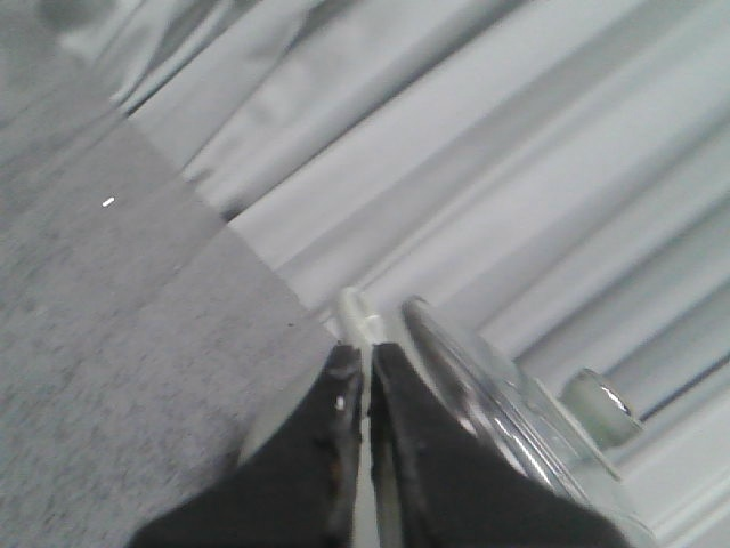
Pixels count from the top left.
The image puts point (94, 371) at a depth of 0.31 meters.
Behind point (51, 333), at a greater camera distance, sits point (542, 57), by 0.33 meters.
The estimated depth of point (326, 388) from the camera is 0.10 meters.
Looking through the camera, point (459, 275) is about 0.71 meters away.
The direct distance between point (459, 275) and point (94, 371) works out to 0.48 meters.
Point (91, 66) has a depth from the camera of 0.61 meters.
